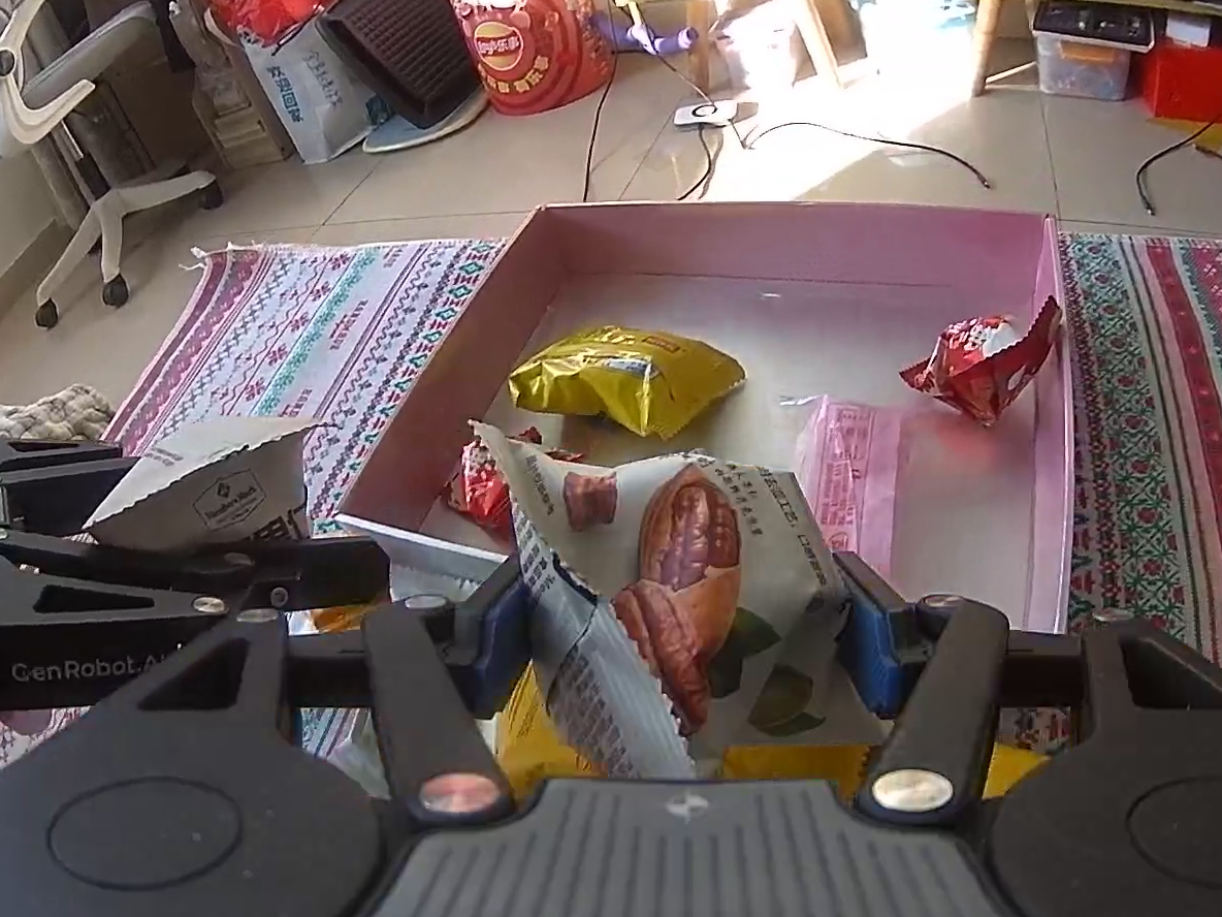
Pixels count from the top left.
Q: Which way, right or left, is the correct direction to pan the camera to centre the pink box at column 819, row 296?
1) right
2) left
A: 1
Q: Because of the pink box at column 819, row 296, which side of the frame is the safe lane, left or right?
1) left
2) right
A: 1
